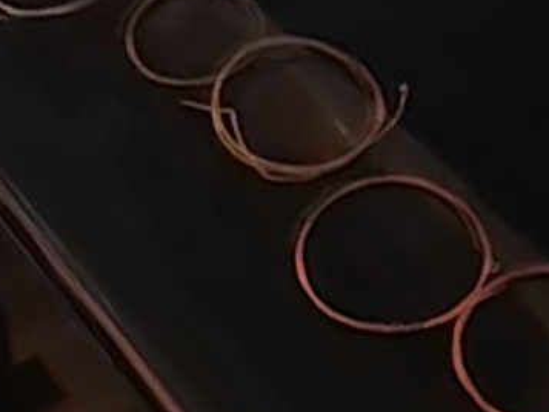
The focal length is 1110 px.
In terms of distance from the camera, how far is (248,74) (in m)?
0.50

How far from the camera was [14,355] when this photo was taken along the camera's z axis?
1249 millimetres

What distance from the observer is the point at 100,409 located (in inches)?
50.80

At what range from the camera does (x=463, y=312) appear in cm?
41.0

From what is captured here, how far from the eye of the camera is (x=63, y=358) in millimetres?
1277

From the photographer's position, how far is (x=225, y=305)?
77.3cm

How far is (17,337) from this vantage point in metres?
1.25

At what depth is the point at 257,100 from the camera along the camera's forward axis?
1.638 ft

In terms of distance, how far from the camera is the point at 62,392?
1282 millimetres
